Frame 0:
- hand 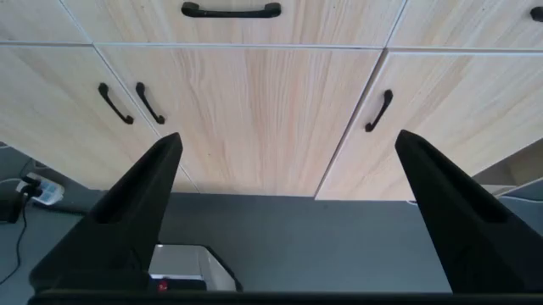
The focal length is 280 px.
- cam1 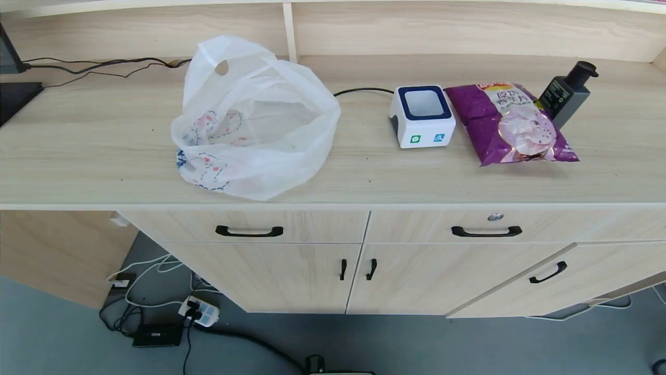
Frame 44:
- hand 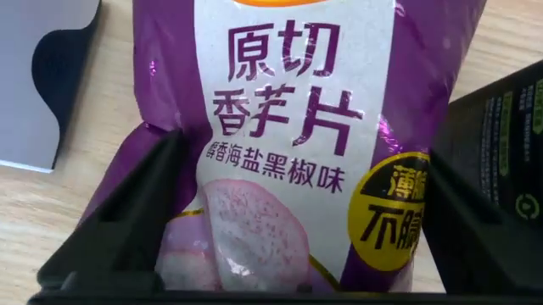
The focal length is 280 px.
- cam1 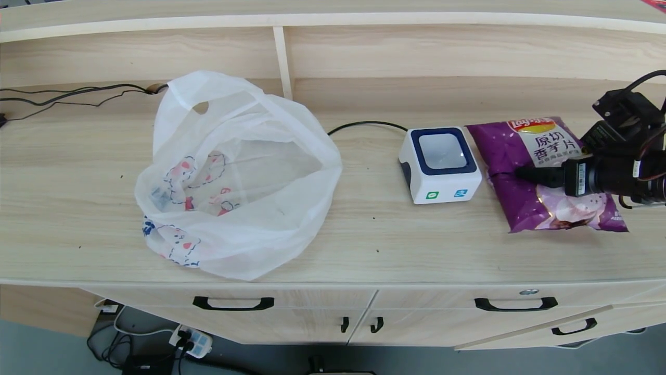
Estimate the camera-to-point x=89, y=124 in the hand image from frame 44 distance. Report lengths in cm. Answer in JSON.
{"estimate_cm": 15.0}
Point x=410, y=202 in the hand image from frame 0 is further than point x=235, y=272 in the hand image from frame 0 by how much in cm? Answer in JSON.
{"estimate_cm": 16.5}
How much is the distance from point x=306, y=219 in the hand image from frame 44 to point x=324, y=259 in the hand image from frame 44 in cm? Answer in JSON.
{"estimate_cm": 1.3}
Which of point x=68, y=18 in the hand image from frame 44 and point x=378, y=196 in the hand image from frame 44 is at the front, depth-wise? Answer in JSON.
{"estimate": "point x=378, y=196 in the hand image from frame 44"}
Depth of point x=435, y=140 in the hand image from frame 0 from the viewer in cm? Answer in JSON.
{"estimate_cm": 59.5}
